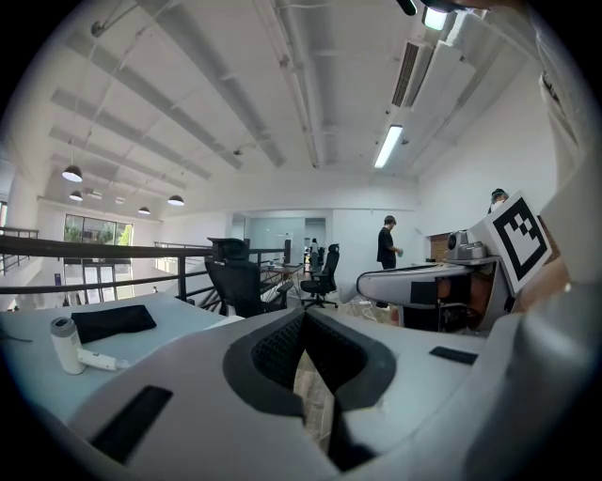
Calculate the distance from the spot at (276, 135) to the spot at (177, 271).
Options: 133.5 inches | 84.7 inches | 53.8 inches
133.5 inches

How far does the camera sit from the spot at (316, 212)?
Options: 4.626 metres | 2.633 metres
4.626 metres

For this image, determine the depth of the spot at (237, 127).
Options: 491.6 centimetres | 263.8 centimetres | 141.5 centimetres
263.8 centimetres

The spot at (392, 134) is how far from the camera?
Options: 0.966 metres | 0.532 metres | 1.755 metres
1.755 metres

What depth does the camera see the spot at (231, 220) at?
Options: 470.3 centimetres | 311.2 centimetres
470.3 centimetres

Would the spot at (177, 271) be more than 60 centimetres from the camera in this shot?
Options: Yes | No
Yes

